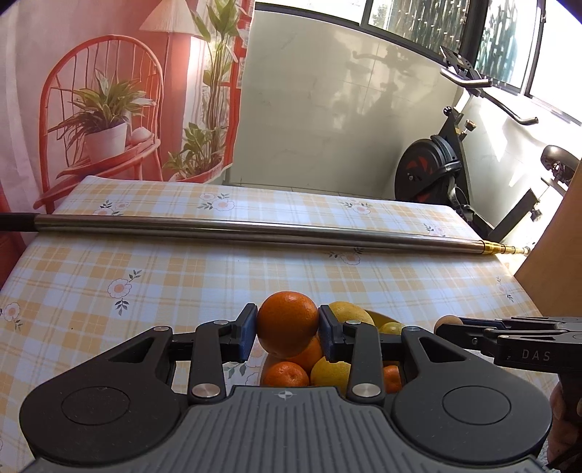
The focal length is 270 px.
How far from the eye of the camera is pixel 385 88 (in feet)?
4.14

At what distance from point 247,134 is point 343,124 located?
0.52 metres

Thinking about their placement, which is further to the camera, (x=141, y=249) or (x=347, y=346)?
(x=141, y=249)

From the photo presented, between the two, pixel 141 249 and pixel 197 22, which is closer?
pixel 141 249

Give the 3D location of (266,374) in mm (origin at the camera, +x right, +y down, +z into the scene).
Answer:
(-17, 107, 210)

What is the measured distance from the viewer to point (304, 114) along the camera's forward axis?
1.30 meters

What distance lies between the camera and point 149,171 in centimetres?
76.0

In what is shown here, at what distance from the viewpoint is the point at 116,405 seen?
0.155 ft

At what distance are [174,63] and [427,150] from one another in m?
1.19

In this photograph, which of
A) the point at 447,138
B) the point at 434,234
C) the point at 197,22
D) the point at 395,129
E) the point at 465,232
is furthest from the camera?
the point at 395,129

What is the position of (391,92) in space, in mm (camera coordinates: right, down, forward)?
(590, -862, 1274)

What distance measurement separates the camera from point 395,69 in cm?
118.8

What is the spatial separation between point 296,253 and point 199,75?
0.78 metres

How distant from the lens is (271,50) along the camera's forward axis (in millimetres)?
1063

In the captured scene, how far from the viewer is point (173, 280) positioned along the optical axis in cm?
30.8

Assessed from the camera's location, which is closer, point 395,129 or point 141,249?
point 141,249

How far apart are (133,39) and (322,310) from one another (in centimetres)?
76.3

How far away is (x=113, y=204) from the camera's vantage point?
40.2cm

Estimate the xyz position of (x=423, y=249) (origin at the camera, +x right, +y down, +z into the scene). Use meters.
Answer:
(0.242, 0.006, 0.439)

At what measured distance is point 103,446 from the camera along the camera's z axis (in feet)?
0.11

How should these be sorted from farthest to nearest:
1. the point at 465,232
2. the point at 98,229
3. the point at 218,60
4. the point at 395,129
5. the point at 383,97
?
the point at 395,129, the point at 383,97, the point at 218,60, the point at 465,232, the point at 98,229

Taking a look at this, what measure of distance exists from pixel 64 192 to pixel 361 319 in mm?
682

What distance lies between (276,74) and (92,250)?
1.21 meters
